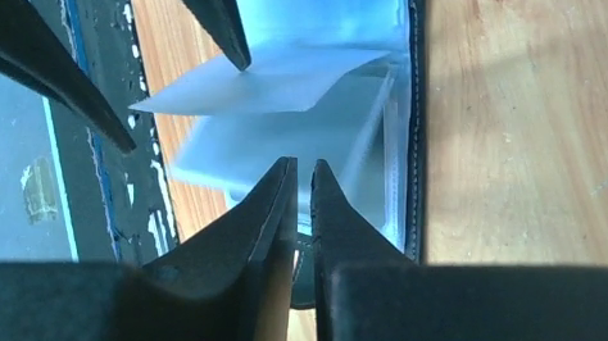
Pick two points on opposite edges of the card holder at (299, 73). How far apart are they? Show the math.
Physical size ≈ 9.6 cm
Edges: (189, 73), (425, 73)
Apparent size = 425 − 189 = 236 px
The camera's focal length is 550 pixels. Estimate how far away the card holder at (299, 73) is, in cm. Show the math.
Depth = focal length × physical size ÷ apparent size = 550 × 9.6 ÷ 236 = 22.4 cm
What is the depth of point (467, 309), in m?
0.032
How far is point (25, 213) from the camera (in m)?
0.437
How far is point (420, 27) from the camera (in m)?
0.195
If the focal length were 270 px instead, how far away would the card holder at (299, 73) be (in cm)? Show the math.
Depth = focal length × physical size ÷ apparent size = 270 × 9.6 ÷ 236 = 11.0 cm
